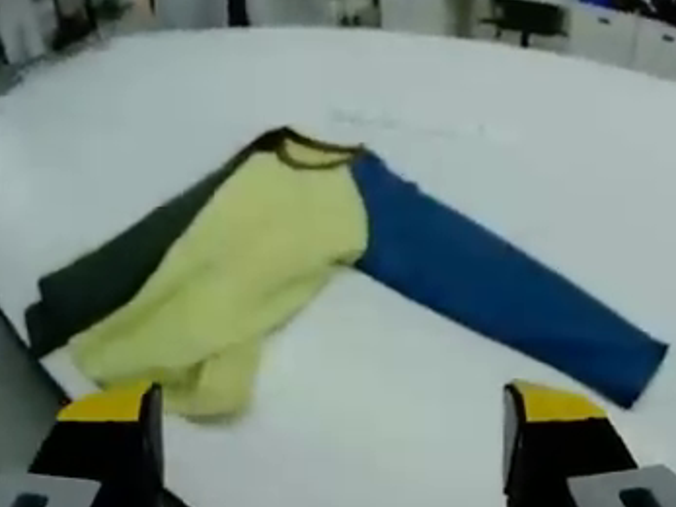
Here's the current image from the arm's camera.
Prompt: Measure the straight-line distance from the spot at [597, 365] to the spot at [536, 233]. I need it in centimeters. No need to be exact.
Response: About 18cm

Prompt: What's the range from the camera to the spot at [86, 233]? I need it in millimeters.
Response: About 490mm

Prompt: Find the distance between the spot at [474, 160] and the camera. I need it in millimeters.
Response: About 544mm

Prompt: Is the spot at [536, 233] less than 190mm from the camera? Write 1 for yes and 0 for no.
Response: 0

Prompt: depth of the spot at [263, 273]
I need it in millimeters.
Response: About 394mm

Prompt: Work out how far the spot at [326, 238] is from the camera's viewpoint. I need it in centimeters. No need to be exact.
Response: About 43cm

